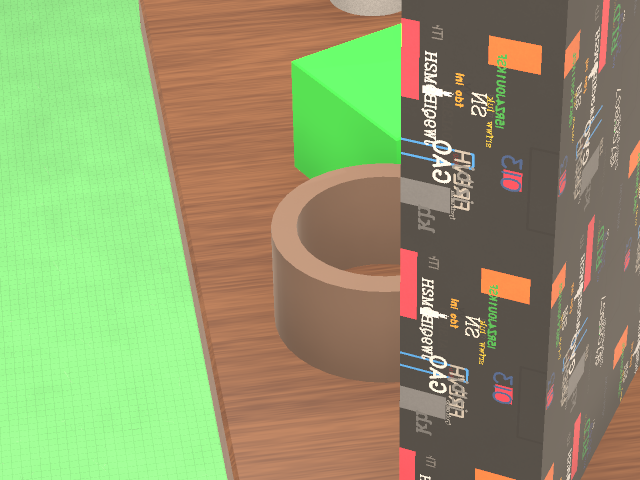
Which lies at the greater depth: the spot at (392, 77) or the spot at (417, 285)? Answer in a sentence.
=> The spot at (392, 77) lies farther out.
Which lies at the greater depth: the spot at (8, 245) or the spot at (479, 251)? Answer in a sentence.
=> The spot at (8, 245) lies farther out.
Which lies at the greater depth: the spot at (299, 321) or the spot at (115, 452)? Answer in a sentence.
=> The spot at (115, 452) lies farther out.
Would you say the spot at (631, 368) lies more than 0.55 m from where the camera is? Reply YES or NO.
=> YES
